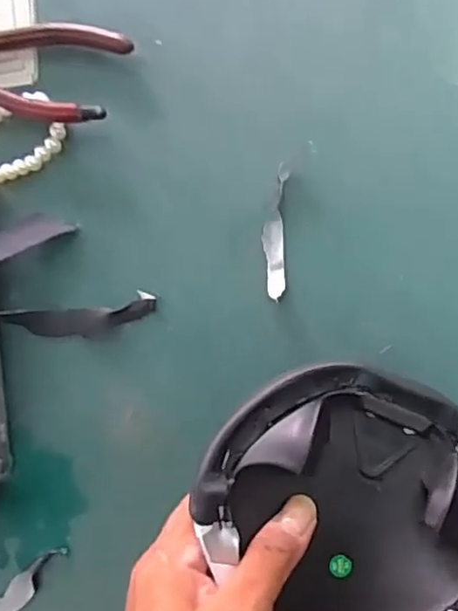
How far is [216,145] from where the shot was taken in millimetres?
349

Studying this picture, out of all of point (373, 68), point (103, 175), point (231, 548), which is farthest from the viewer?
point (103, 175)

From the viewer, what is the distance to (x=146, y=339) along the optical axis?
0.350 metres

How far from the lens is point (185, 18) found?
0.364m

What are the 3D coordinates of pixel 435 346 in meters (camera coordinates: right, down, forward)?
(0.107, 0.022, 0.311)

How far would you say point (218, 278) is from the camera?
339 millimetres

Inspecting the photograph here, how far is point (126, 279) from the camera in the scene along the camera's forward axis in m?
0.359

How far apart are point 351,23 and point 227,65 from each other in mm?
69

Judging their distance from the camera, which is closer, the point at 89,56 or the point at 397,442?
the point at 397,442

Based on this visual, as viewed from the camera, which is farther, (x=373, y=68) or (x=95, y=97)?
(x=95, y=97)

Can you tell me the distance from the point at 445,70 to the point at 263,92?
0.314 ft

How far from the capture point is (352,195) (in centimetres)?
32.7

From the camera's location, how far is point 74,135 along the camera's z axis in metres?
0.378

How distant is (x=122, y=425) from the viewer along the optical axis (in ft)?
1.135

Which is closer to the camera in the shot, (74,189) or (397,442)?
(397,442)

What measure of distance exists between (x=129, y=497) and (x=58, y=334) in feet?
0.314

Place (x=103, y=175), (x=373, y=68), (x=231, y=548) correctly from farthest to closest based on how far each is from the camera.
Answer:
(x=103, y=175)
(x=373, y=68)
(x=231, y=548)

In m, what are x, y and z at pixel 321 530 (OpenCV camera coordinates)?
(0.043, 0.104, 0.278)

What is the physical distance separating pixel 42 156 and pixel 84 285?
0.075m

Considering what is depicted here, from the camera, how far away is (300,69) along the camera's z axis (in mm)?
343

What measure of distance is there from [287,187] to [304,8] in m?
0.098

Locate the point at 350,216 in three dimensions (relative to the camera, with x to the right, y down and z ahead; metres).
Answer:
(0.065, -0.046, 0.326)

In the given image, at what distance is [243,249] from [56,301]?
109mm
